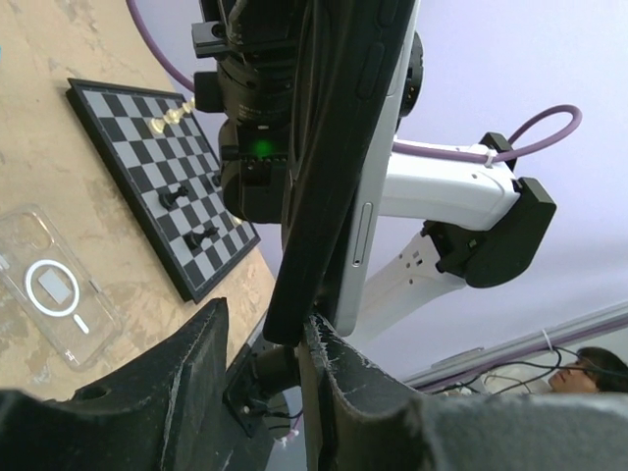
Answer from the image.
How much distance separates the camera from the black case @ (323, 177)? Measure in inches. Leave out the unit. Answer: 4
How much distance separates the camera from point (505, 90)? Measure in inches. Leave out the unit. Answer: 30
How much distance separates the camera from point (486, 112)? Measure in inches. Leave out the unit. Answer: 30
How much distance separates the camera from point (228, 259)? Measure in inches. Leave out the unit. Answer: 26
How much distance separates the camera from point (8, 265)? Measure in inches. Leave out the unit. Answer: 13
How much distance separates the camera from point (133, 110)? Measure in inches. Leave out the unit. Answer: 23
